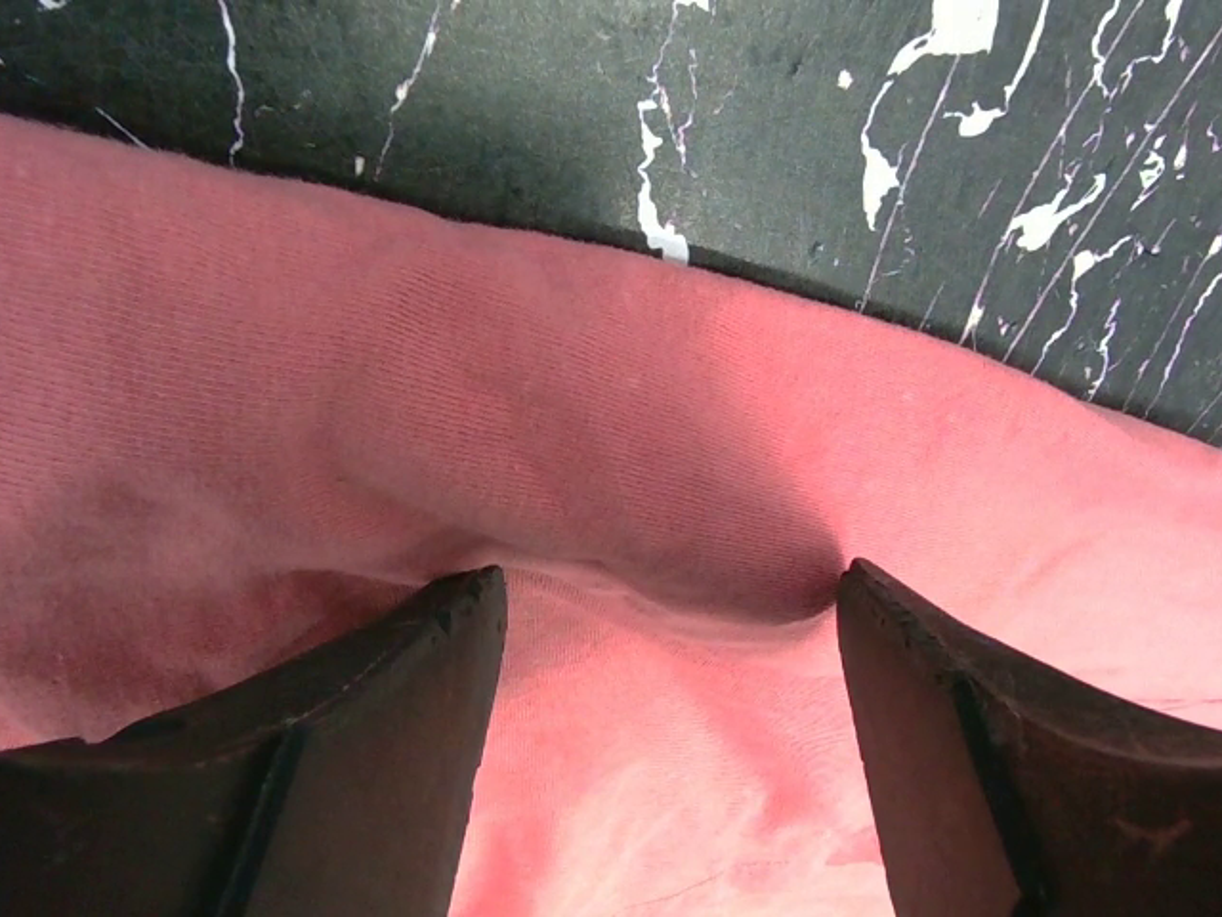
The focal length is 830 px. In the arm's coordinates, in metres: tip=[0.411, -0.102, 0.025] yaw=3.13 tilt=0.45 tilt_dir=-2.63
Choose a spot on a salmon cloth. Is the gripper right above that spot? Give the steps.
Salmon cloth: pixel (552, 423)
Where the gripper would land: (665, 564)
Offset right in the image ~ -0.017 m
Offset up in the image ~ 0.036 m
Image right, in the arm's axes = (cos(yaw), sin(yaw)) = (cos(3.13), sin(3.13)) = (-1.000, 0.012)
Image up, in the arm's axes = (-sin(yaw), cos(yaw)) = (-0.012, -1.000)
Move = offset right * image right + offset up * image up = -0.017 * (-1.000, 0.012) + 0.036 * (-0.012, -1.000) = (0.017, -0.036) m
Target = tip + move = (0.411, -0.102) + (0.017, -0.036) = (0.428, -0.138) m
Distance to move = sqrt(0.017**2 + (-0.036)**2) = 0.040 m
Lined up (within 0.02 m)? 0.040 >= 0.02, so no
